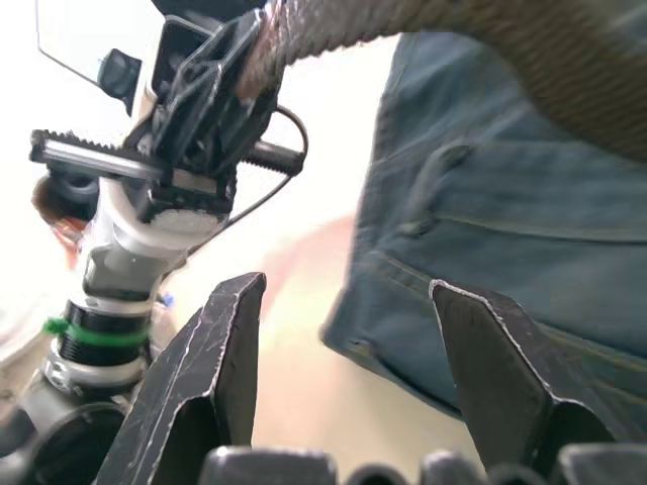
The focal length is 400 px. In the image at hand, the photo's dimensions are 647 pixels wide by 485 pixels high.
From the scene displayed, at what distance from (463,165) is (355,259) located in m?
0.077

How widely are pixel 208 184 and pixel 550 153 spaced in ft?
0.486

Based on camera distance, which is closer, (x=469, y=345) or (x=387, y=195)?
(x=469, y=345)

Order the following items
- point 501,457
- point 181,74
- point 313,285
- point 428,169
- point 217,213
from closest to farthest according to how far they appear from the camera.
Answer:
point 501,457 < point 181,74 < point 217,213 < point 428,169 < point 313,285

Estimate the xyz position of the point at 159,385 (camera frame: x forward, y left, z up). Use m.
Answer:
(0.062, 0.026, -0.022)

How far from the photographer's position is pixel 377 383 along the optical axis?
0.685 feet

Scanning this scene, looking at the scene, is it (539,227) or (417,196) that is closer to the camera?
(539,227)

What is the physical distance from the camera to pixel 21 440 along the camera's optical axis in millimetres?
226

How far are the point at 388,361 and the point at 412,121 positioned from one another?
0.557ft

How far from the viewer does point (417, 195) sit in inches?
8.59

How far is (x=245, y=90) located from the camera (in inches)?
4.99

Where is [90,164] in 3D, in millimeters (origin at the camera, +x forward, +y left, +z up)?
(153, 91, 30)

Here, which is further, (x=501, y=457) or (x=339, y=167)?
(x=339, y=167)

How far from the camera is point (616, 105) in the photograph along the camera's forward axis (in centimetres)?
10.4

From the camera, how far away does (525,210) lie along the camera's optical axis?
0.163m

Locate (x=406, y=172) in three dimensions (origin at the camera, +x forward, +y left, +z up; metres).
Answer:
(0.244, -0.051, 0.042)

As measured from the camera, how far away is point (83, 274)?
0.251 metres

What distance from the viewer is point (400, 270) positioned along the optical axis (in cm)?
19.2

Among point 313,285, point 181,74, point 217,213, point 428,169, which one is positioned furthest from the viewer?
point 313,285

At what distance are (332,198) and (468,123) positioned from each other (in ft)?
0.413

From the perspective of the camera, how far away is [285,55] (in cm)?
11.1

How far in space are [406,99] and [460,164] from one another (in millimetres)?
103

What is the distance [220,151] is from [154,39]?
9.5 cm
